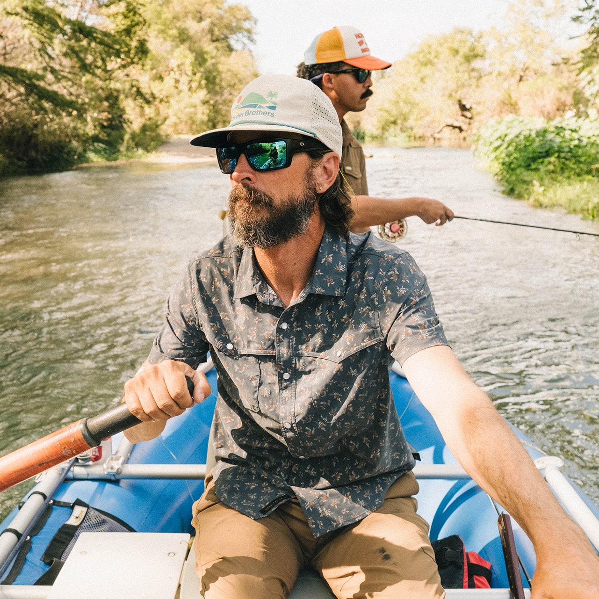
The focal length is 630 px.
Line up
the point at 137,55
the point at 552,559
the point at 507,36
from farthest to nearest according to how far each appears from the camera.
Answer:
the point at 507,36 > the point at 137,55 > the point at 552,559

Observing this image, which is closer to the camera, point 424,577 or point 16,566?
point 424,577

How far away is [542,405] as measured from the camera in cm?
424

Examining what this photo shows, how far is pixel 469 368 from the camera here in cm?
484

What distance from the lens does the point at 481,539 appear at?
1.92 m

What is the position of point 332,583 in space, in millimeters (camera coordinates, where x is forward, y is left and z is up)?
(1434, -75, -647)

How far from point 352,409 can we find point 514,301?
18.2ft

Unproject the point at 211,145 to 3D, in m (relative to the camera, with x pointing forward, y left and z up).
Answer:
(1.73, 0.24, 0.42)

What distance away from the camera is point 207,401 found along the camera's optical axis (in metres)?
2.72

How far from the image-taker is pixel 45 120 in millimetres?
18691

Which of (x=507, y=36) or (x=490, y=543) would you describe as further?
(x=507, y=36)

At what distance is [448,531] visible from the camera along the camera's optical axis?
2.06m

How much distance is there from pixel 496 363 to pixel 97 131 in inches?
856

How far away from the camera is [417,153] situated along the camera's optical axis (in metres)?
23.9

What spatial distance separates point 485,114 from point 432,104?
7.14m

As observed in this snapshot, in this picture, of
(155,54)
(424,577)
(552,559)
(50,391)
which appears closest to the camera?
(552,559)

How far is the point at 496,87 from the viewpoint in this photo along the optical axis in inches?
969

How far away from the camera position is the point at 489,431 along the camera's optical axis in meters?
1.19

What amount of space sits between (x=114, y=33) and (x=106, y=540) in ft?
45.5

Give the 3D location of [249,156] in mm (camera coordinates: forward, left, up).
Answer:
(1584, 124, 357)

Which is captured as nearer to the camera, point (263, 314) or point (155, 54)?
point (263, 314)

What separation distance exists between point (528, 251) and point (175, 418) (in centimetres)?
735

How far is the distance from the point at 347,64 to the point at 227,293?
5.64 ft
